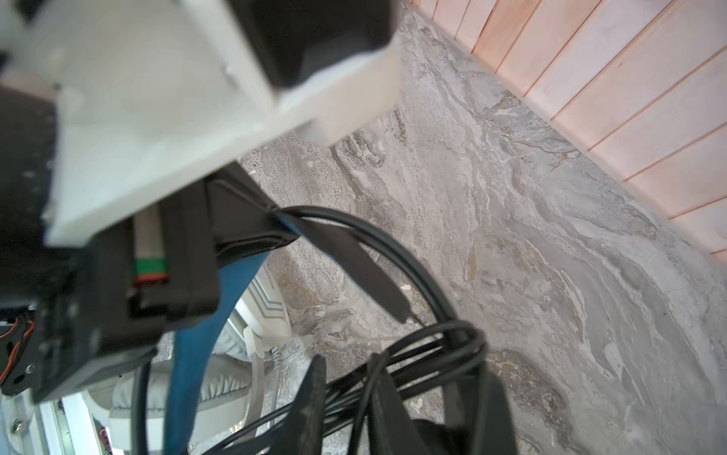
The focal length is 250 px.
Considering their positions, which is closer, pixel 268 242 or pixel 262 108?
pixel 262 108

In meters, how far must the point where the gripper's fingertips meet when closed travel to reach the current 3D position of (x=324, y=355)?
0.219

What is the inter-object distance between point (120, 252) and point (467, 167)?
16.60 inches

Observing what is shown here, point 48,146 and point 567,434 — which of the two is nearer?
point 48,146

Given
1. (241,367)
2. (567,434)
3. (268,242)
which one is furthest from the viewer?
(567,434)

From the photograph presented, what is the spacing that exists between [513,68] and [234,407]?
63.5 centimetres

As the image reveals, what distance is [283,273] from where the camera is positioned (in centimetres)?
32.5

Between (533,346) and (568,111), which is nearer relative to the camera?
(533,346)

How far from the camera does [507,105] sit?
1.461 ft

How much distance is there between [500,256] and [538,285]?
55 mm

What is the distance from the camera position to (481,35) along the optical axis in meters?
0.494

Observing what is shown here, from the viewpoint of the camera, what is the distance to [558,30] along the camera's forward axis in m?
0.400

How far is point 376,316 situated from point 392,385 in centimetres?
24.0

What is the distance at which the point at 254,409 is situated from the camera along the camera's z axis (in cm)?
21.1

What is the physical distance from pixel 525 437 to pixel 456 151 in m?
0.346

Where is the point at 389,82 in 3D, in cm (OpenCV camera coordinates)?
(1.1, -3.3, 6.5)

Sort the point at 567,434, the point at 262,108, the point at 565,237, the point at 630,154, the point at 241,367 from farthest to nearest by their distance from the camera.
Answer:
1. the point at 630,154
2. the point at 565,237
3. the point at 567,434
4. the point at 241,367
5. the point at 262,108

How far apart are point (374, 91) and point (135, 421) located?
0.569 ft

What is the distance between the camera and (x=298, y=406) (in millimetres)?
69

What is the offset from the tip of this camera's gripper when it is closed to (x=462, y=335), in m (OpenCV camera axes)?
(0.051, -0.006, 0.013)

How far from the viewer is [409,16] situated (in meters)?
0.531

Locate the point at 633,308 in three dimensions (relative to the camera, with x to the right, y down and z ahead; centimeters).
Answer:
(36.6, 10.2, 32.3)

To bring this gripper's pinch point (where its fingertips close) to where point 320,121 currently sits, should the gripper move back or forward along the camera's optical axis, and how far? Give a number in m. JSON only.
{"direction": "back", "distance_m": 0.031}

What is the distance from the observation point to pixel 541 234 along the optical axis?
14.04 inches

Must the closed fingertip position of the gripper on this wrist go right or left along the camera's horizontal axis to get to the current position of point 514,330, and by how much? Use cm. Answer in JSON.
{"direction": "right", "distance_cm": 20.6}

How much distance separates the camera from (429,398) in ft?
0.917

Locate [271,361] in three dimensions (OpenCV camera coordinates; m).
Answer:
(-0.083, 0.147, 0.288)
